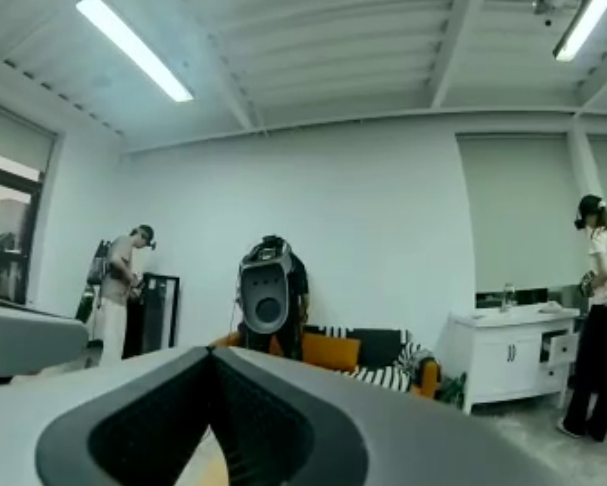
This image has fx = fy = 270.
Q: depth of the surface at <169, 53>
Answer in m. Answer in JSON.
A: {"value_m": 1.72}
Q: What's the depth of the surface at <238, 334> in this frame, in m? Answer in JSON.
A: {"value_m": 2.49}
Q: When you look at this picture and think about how far things are from the camera, which would you say is nearer, the surface at <256, 189> or the surface at <368, 370>? Answer in JSON.
A: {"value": "surface at <368, 370>"}
Q: Tell me the distance from the camera to the surface at <423, 182>. Answer in m. Answer in JSON.
A: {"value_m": 2.61}
Q: Nearer to camera: the surface at <100, 189>, or the surface at <283, 51>? Answer in JSON.
A: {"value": "surface at <283, 51>"}
